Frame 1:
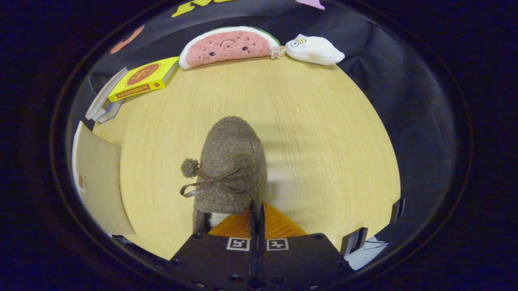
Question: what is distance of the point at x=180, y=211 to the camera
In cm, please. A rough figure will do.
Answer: 15 centimetres

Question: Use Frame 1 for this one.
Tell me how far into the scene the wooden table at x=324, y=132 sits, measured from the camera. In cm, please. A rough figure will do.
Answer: 23 centimetres

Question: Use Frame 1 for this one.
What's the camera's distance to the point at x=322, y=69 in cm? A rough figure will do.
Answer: 33 centimetres

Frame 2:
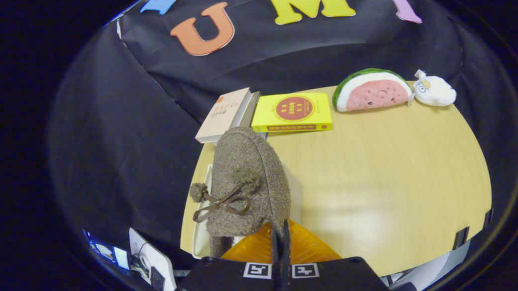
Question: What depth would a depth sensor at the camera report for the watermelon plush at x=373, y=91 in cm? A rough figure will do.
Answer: 39 centimetres

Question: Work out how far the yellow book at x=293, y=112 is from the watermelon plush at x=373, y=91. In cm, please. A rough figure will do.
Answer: 29 centimetres

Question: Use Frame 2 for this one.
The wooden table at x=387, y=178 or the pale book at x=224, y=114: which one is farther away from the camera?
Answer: the pale book

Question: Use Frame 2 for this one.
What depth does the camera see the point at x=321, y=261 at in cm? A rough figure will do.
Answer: 6 centimetres

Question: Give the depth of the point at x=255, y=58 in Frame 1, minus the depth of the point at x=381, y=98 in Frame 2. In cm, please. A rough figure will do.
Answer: -7 centimetres

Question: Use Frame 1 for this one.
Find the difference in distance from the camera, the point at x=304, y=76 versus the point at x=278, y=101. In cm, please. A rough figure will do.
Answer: 4 centimetres

